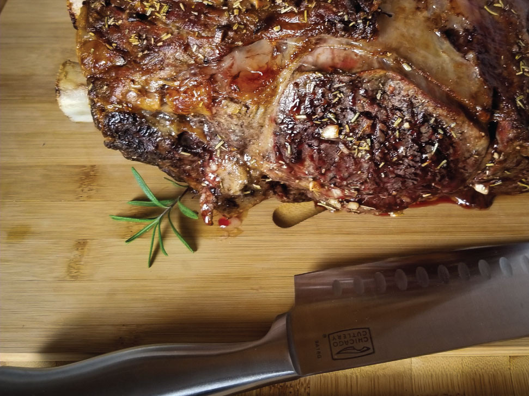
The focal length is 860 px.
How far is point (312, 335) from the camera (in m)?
0.377
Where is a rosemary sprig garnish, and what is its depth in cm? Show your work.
Position in the image: (158, 217)
Opposite edges: (133, 168), (164, 255)
Size in the image = √((164 - 133)² + (255 - 168)²) = 92 px
True size ≈ 4.5 cm
Depth = focal length × true size / size in the image = 860 × 4.5 / 92 = 42.1 cm
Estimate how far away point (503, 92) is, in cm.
37.7
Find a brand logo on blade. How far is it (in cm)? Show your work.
Position in the image: (350, 344)
Opposite edges: (329, 346), (371, 340)
Size in the image = √((371 - 329)² + (346 - 340)²) = 42 px
True size ≈ 1.9 cm
Depth = focal length × true size / size in the image = 860 × 1.9 / 42 = 38.9 cm
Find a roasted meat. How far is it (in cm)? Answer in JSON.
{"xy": [330, 26], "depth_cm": 36.3}
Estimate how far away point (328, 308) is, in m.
0.388
